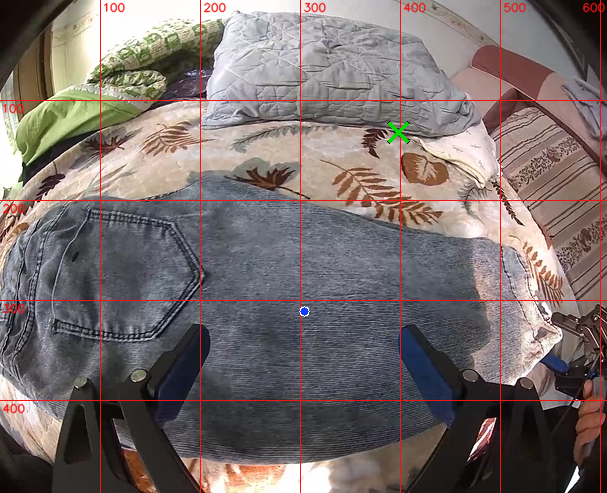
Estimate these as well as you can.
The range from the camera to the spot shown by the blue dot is 154mm.
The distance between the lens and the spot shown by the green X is 452mm.
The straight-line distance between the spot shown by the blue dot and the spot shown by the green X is 500mm.
